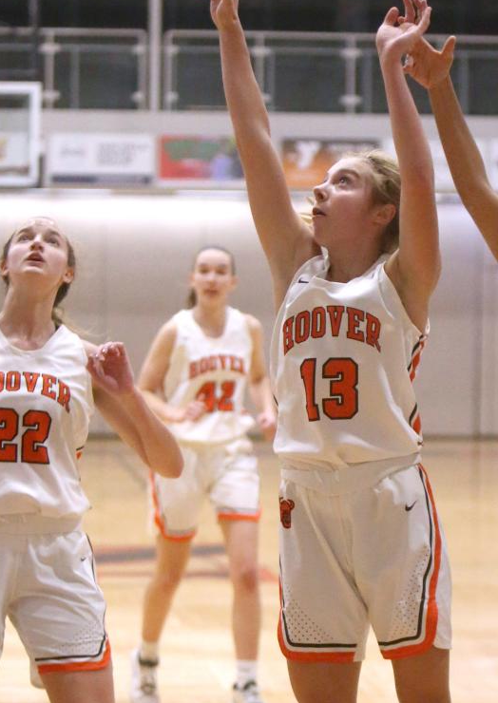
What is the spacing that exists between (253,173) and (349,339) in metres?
0.49

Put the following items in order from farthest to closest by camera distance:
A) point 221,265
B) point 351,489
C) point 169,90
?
point 169,90, point 221,265, point 351,489

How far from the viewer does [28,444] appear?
12.2 feet

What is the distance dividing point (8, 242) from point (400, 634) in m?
1.47

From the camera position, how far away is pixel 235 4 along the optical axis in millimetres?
3780

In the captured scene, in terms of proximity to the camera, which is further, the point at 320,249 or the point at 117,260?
the point at 117,260

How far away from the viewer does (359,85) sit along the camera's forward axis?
21.1m

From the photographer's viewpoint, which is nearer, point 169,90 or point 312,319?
point 312,319

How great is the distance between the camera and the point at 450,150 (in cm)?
350

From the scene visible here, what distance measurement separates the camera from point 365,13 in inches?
906

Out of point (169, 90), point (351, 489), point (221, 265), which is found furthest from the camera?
point (169, 90)

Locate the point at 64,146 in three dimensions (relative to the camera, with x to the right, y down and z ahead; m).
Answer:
(-2.48, -2.75, 20.84)

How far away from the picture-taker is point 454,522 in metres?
13.0

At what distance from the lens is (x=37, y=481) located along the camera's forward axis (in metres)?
3.72

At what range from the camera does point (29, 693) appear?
22.4 feet

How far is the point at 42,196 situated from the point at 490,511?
10412mm

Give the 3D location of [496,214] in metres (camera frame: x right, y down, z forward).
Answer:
(0.57, -0.32, 3.53)

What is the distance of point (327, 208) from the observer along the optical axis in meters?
3.50

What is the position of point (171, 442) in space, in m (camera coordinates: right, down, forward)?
(-0.20, 0.23, 3.90)

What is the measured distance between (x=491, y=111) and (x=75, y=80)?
570 centimetres

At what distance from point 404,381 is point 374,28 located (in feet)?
66.4

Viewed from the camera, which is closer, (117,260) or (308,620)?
(308,620)

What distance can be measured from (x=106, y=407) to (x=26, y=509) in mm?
422
